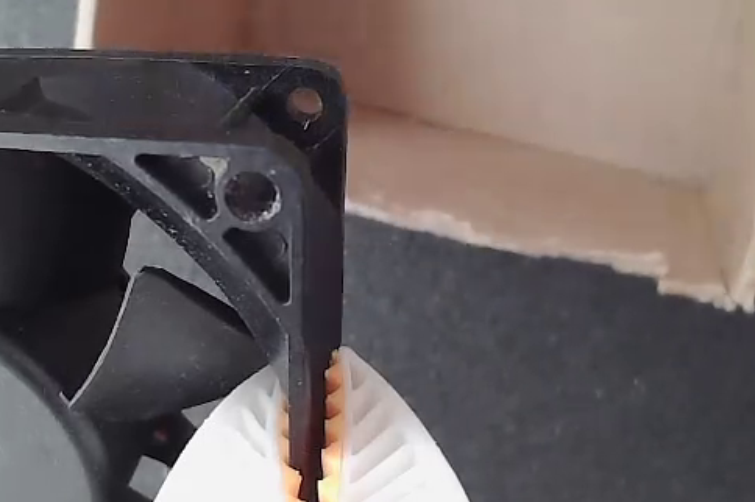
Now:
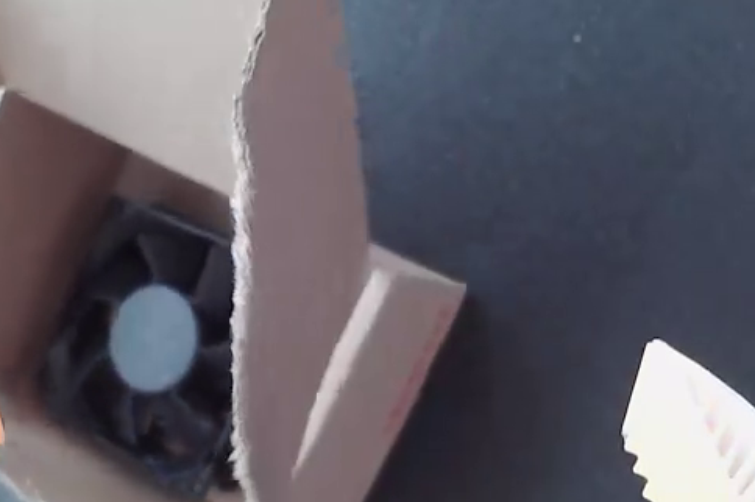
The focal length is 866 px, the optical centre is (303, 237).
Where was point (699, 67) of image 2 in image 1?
out of view
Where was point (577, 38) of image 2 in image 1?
out of view
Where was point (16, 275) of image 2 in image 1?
out of view
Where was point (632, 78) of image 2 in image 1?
out of view
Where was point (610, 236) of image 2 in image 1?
out of view
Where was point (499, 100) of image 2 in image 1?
out of view
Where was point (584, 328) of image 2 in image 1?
out of view
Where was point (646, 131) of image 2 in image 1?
out of view
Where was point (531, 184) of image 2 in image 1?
out of view
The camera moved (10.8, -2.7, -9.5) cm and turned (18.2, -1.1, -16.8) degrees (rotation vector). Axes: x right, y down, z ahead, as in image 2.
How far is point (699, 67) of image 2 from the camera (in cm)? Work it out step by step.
Match in image 1: out of view, so can't triangulate
Estimated depth ≈ 28.5 cm
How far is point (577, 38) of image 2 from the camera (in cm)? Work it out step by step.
Match in image 1: out of view, so can't triangulate
Estimated depth ≈ 30.8 cm
